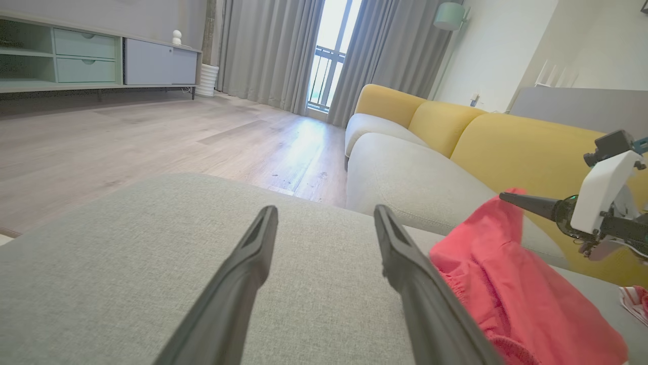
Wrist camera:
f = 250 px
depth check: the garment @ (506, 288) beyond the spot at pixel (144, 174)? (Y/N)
N.
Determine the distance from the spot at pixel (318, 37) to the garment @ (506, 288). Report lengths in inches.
153.5 in.
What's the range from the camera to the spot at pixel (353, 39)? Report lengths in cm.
326.3 cm.
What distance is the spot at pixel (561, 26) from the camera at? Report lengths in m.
1.440 m.
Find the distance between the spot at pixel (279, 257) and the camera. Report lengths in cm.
27.4 cm.
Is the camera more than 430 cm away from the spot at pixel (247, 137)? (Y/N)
N.
